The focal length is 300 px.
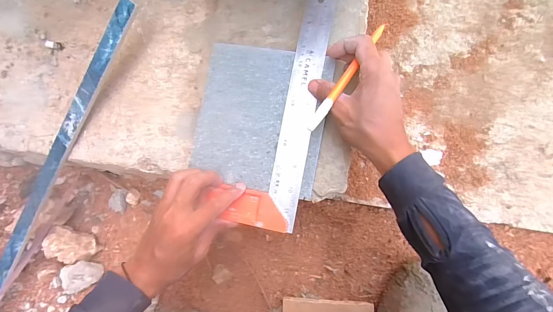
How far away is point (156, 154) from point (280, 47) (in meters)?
0.220

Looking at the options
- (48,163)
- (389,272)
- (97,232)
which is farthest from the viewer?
(97,232)

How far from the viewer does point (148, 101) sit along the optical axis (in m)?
0.418

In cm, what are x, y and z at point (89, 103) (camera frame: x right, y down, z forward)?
(-25.1, -7.0, 40.4)

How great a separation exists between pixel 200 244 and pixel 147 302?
0.253 ft

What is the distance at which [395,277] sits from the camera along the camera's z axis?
46.1 cm

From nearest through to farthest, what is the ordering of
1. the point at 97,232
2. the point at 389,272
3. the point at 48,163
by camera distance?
the point at 48,163
the point at 389,272
the point at 97,232

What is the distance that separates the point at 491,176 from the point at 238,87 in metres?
0.385

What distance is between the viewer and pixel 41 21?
0.452m

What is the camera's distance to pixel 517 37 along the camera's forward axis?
46.2cm

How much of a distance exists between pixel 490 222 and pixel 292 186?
30.9 centimetres

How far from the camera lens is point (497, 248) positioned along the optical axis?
25.3 centimetres

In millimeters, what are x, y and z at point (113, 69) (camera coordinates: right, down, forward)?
(-233, -123, 431)

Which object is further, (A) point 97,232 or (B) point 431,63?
(A) point 97,232

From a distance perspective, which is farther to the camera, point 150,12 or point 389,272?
point 389,272

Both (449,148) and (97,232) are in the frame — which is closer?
(449,148)

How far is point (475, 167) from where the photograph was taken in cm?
44.4

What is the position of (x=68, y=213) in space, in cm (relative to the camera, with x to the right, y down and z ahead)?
(-37.6, 10.4, 54.5)

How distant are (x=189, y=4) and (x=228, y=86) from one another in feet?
0.476

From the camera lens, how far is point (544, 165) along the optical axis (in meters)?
0.434

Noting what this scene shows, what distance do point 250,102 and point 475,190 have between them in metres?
0.350

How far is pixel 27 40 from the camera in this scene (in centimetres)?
45.3

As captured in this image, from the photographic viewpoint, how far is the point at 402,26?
47.5 centimetres
